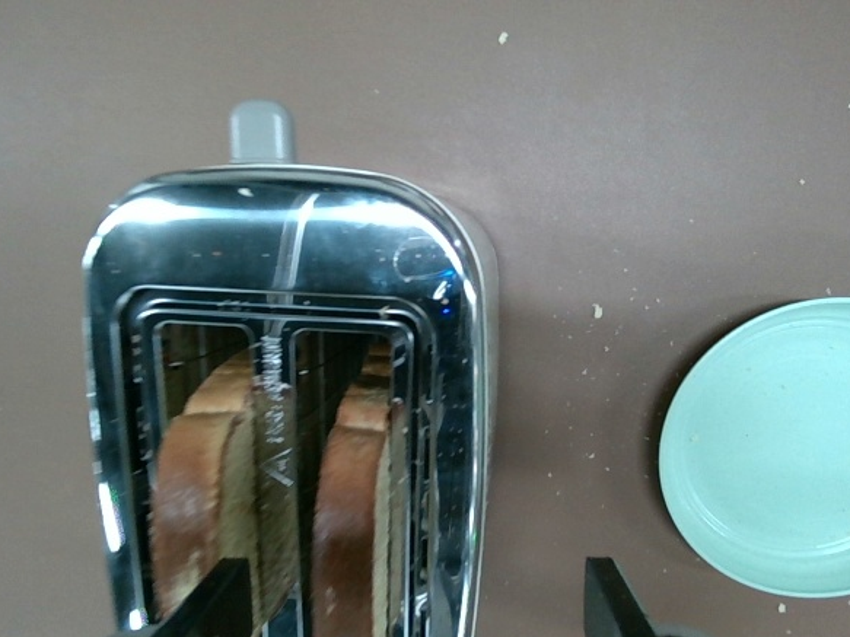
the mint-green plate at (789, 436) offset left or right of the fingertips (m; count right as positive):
0.23
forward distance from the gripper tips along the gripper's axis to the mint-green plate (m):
0.20
